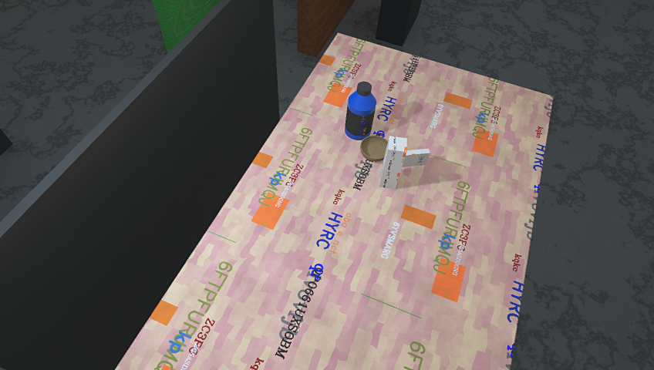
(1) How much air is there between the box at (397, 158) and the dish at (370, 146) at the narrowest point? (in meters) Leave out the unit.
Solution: 0.023
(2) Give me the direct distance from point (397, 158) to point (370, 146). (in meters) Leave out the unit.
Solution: 0.150
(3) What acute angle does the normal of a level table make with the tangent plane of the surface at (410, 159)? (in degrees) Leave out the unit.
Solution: 0
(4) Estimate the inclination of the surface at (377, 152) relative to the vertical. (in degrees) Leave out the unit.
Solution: 90
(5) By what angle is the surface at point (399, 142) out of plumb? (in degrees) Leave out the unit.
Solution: 90
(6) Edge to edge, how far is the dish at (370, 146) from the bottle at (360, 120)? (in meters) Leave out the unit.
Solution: 0.012
